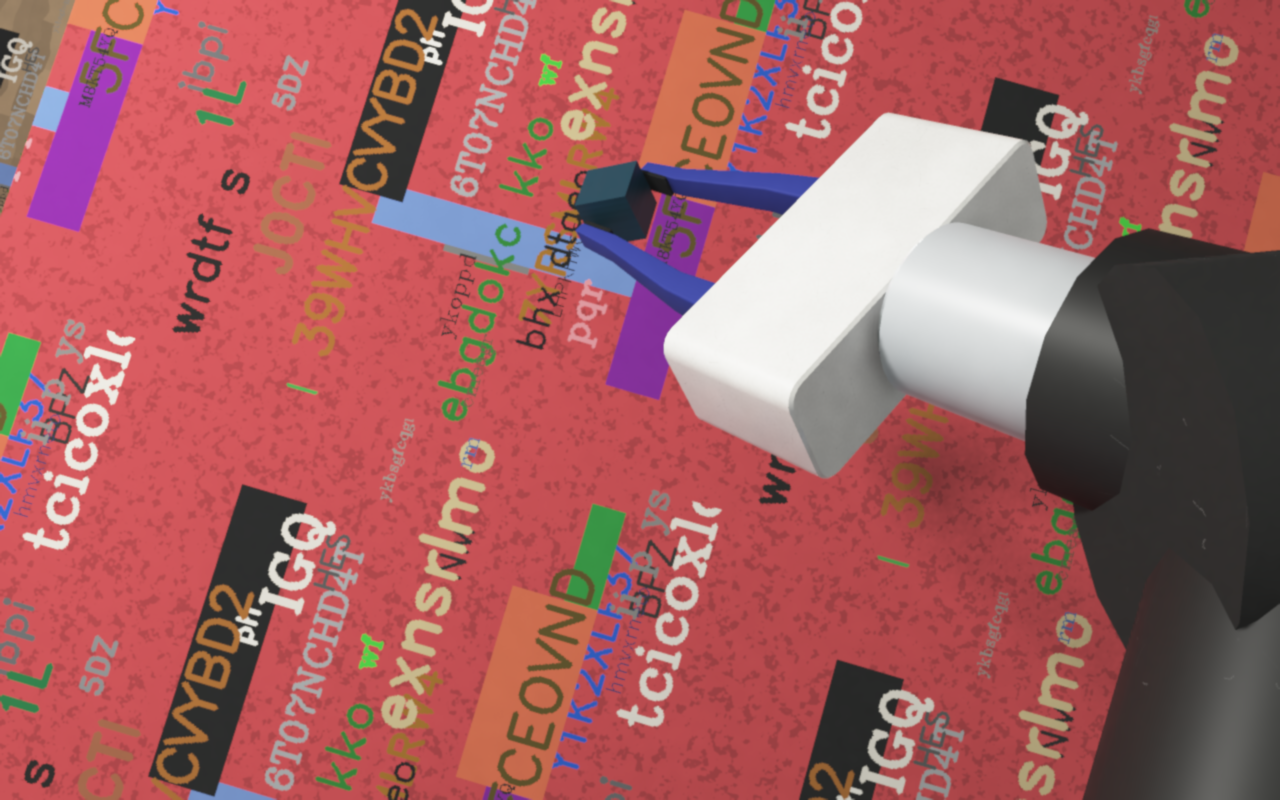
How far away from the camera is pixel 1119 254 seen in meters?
0.323

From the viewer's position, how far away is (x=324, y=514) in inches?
25.36

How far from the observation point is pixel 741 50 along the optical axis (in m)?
0.668

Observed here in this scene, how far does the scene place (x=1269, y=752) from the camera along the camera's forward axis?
9.54 inches

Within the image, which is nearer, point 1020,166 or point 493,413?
point 1020,166

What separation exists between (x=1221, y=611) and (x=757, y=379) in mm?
148

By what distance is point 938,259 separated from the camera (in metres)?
0.363

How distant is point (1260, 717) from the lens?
24.6 centimetres

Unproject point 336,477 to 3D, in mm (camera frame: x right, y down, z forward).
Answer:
(-159, 41, 646)

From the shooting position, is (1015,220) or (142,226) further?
(142,226)

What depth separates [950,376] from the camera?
0.357 metres

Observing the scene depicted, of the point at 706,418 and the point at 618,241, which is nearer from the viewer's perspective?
the point at 706,418

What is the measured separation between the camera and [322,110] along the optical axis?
0.665 metres

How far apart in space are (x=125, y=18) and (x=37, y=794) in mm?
411

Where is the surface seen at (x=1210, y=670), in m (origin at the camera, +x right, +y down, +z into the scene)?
(0.119, 0.056, 0.258)

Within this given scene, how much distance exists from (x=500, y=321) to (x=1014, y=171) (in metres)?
0.323

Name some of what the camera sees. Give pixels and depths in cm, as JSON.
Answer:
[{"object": "cube", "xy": [618, 200], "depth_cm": 48.2}]
